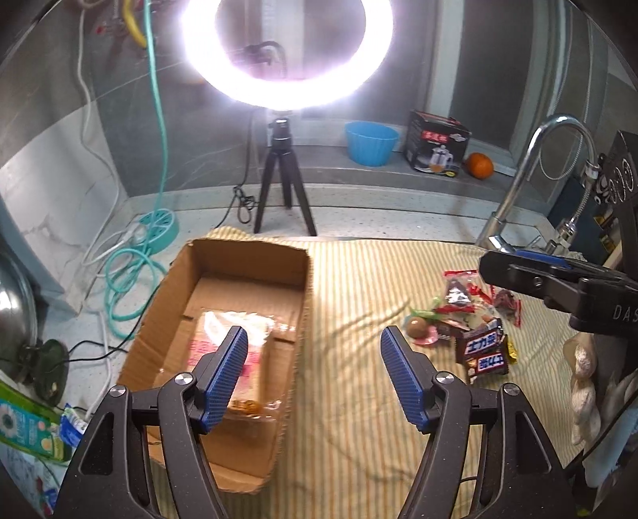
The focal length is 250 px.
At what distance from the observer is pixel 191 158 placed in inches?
16.46

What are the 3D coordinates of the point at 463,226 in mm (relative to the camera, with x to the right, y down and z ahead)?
(338, -89, 477)

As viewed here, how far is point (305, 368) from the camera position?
9.94 inches

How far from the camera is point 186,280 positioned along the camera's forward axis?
0.289 meters

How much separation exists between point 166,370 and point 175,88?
457 mm

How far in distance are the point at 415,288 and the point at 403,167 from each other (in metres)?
0.283

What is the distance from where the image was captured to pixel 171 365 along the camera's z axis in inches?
9.40

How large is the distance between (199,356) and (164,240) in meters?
0.299

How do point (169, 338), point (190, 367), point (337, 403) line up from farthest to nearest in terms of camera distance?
1. point (169, 338)
2. point (337, 403)
3. point (190, 367)

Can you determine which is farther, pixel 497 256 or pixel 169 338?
pixel 169 338

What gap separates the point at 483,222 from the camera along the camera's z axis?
491 mm

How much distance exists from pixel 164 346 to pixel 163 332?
0.061 ft

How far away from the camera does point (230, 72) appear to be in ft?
0.719

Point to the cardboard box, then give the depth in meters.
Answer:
[167,295], 0.254 meters

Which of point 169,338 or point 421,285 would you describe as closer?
point 169,338

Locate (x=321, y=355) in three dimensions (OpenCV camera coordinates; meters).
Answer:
(0.008, 0.100, 0.262)

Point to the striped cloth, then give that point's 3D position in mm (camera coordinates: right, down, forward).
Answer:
(359, 418), at (46, 159, 216)

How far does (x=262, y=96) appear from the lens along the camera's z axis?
10.05 inches

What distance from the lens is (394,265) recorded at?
13.93 inches
